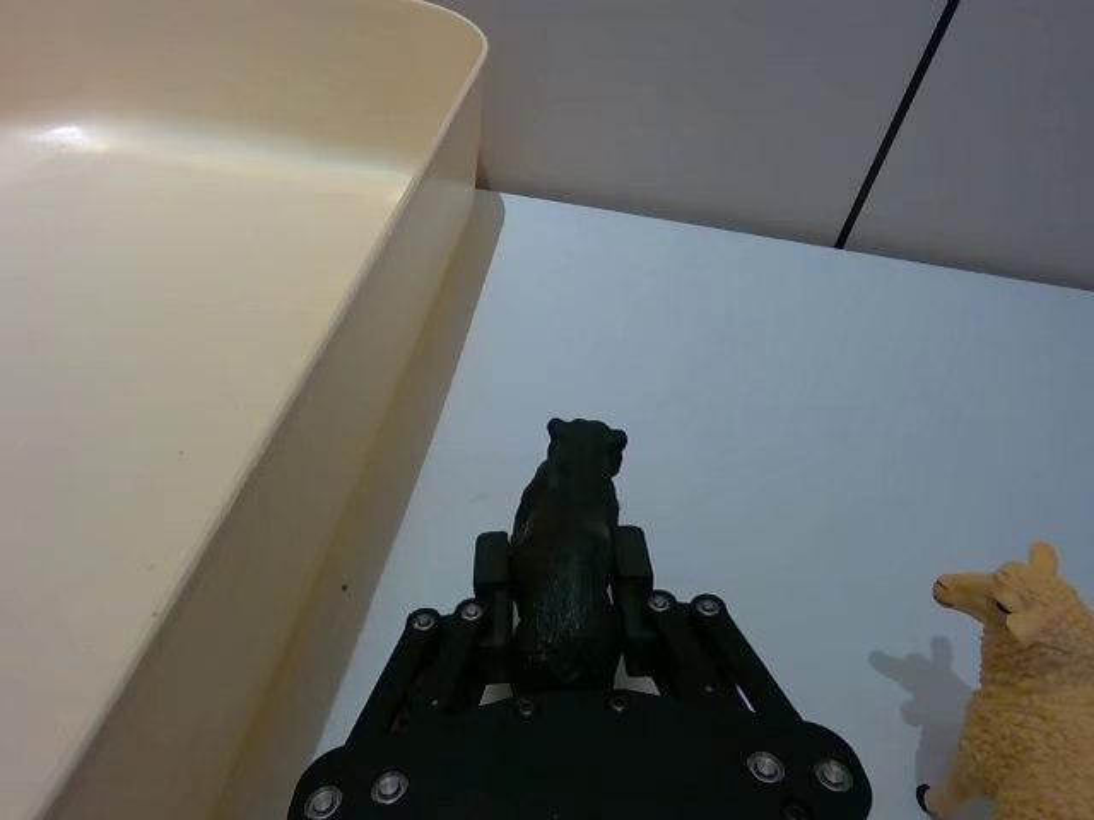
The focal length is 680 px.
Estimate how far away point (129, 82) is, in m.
0.317
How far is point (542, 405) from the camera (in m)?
0.244
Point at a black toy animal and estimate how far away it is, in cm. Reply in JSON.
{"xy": [570, 513], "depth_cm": 16.2}
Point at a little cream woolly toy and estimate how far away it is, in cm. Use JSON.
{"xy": [1012, 692], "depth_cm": 13.8}
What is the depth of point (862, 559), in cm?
21.4
